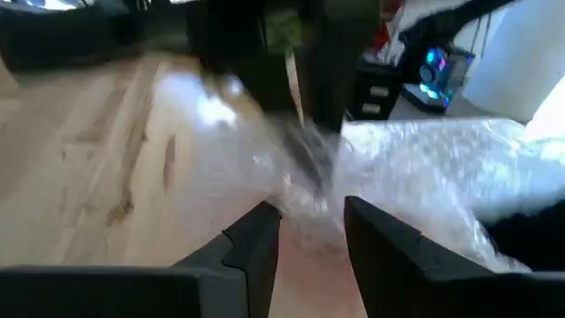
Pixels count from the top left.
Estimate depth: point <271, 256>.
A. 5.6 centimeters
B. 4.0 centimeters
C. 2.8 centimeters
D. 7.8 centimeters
D

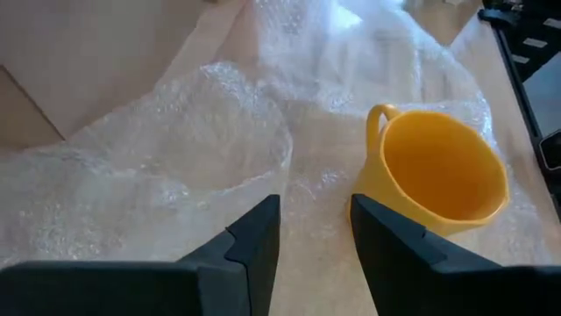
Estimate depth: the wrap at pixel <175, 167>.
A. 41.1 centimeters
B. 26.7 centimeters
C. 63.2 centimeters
B

